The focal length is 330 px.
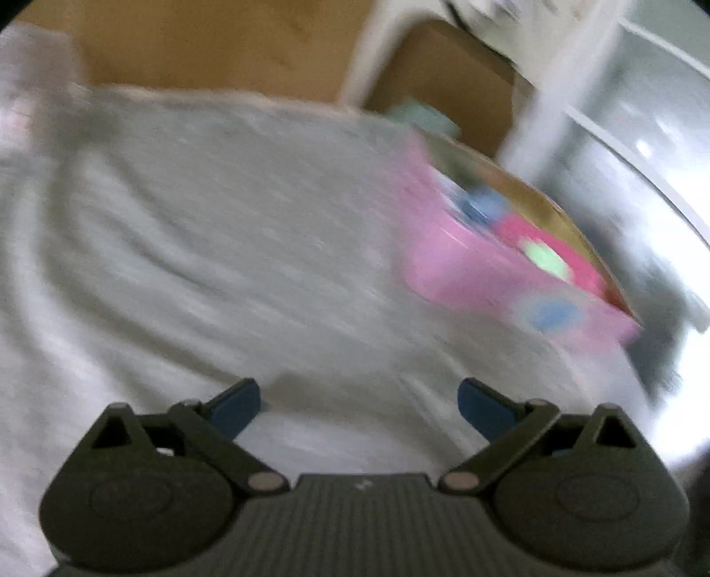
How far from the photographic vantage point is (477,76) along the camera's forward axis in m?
0.424

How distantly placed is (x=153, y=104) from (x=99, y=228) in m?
0.241

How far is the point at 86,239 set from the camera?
0.161 meters

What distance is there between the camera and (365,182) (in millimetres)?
362

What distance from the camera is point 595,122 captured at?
456 mm

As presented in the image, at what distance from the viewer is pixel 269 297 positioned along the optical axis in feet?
0.625

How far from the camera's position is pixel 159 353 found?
138 mm

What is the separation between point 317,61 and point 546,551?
1.630ft

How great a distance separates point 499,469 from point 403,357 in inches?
5.32

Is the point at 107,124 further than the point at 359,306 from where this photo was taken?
Yes

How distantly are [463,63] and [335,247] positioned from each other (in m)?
0.404

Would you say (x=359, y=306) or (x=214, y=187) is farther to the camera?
(x=214, y=187)

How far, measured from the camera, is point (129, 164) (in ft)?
0.775

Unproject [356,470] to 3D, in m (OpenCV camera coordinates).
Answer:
(-0.003, 0.078, 0.137)

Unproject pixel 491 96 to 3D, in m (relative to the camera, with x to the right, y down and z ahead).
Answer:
(0.226, -0.359, 0.465)

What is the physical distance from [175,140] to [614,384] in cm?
55.8

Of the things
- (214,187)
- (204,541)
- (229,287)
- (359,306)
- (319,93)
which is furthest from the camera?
(319,93)

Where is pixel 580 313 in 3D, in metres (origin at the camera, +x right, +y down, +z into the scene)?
(0.200, 0.011, 0.254)

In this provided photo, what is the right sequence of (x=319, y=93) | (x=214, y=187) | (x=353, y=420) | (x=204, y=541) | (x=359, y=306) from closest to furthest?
(x=204, y=541), (x=353, y=420), (x=359, y=306), (x=214, y=187), (x=319, y=93)

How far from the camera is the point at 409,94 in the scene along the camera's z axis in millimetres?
427

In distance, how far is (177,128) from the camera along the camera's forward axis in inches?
12.57

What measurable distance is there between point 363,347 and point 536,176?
0.625 metres

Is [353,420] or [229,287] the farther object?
[229,287]
